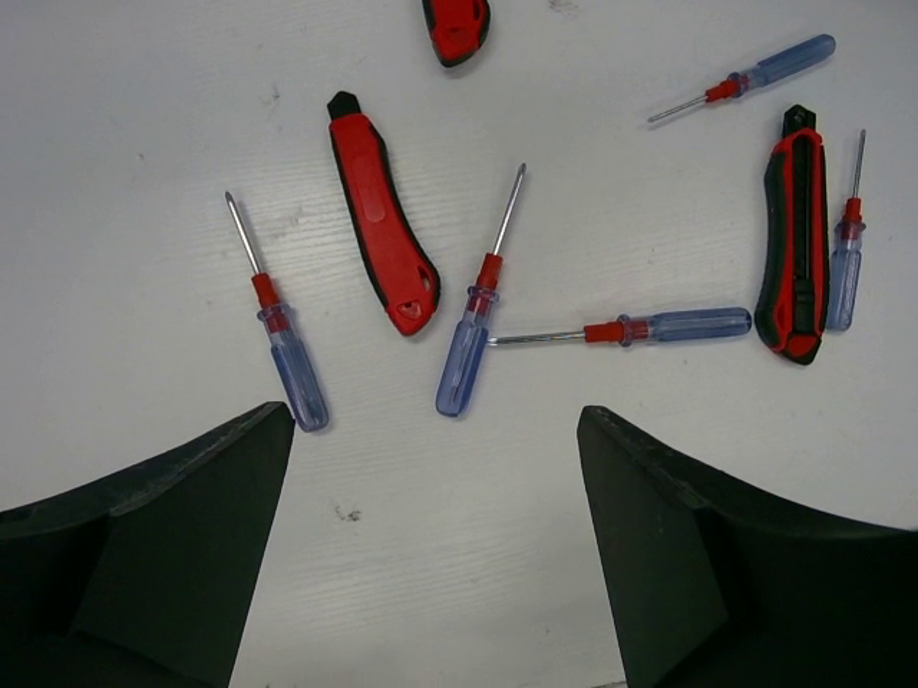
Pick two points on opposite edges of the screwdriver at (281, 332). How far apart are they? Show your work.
Actual size ≈ 15.7 cm
Edge pixels: (230, 194), (317, 429)
Size in the image = √((317 - 230)² + (429 - 194)²) = 251 px
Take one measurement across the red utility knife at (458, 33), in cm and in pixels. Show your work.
Actual size ≈ 3.5 cm
Edge pixels: (429, 33), (486, 33)
Size in the image = 486 - 429 = 57 px
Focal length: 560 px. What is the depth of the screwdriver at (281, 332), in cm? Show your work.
Depth = focal length · actual size / size in the image = 560 · 15.7 / 251 = 35.0 cm
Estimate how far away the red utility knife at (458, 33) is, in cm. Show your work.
Depth = focal length · actual size / size in the image = 560 · 3.5 / 57 = 34.4 cm
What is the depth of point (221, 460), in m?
0.107
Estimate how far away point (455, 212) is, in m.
0.354
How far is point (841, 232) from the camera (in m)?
0.351
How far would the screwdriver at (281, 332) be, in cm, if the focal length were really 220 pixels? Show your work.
Depth = focal length · actual size / size in the image = 220 · 15.7 / 251 = 13.8 cm
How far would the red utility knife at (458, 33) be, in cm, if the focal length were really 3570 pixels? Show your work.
Depth = focal length · actual size / size in the image = 3570 · 3.5 / 57 = 219.2 cm
